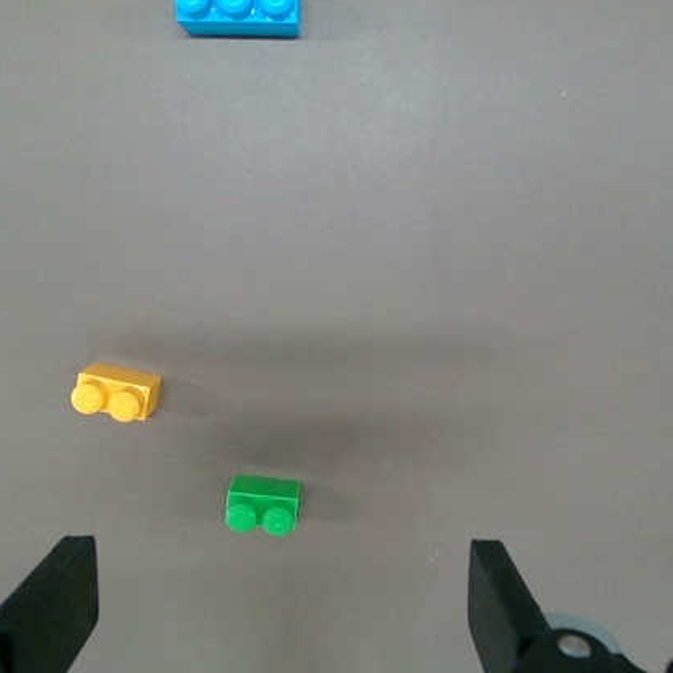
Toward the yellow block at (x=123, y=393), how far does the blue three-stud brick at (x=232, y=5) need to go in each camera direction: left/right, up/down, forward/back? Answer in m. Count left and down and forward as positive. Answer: 0.098, 0.293, 0.056
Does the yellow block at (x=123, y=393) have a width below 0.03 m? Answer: No
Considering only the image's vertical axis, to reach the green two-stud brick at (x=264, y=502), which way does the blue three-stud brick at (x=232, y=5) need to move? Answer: down
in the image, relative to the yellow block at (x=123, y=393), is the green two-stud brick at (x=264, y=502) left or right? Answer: right
